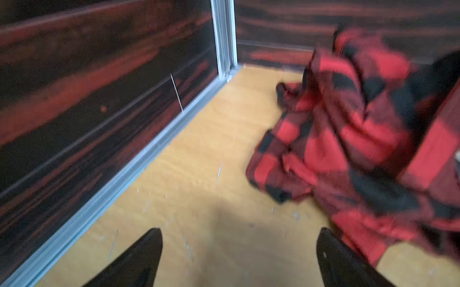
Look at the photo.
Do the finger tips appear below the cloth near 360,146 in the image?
yes
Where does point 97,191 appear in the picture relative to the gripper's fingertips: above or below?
above
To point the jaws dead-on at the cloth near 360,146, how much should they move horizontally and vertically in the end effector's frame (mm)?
right by 115 / up by 21
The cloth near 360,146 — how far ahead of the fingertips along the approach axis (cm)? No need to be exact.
7
